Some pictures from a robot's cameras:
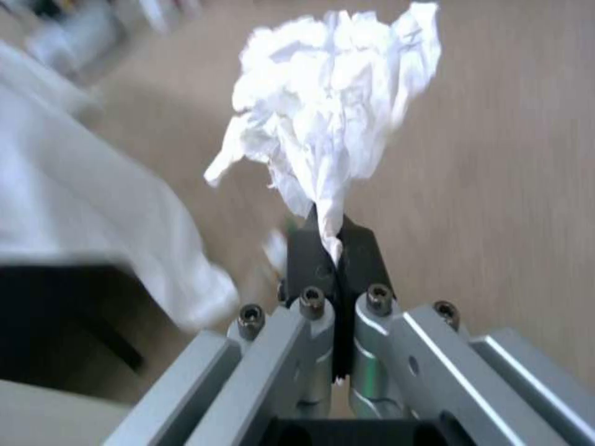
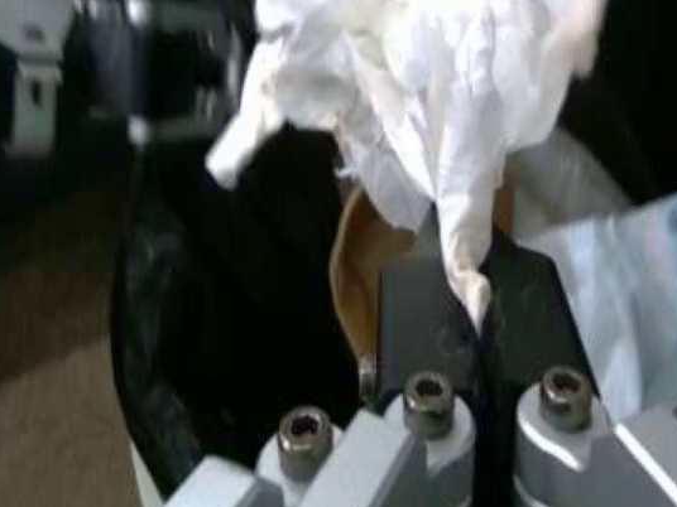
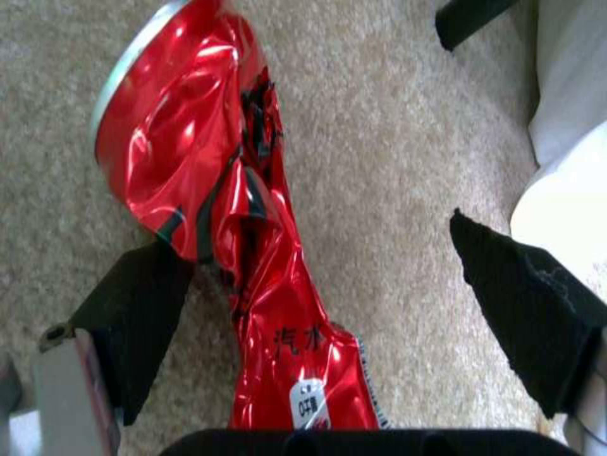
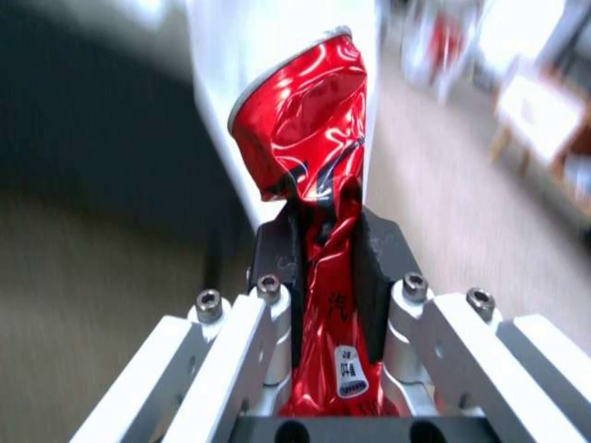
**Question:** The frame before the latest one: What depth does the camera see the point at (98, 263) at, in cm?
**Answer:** 10.1

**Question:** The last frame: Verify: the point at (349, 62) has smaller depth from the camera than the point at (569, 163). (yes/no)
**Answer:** yes

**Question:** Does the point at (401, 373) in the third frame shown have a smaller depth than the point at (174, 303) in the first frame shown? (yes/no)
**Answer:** yes

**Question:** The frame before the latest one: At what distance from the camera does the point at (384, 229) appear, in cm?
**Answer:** 17.6

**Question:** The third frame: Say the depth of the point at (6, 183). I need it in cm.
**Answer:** 9.0

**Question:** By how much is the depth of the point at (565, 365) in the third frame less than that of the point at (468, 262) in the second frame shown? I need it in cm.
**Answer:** 3.4

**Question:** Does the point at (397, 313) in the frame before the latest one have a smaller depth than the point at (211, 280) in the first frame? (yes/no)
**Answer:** yes

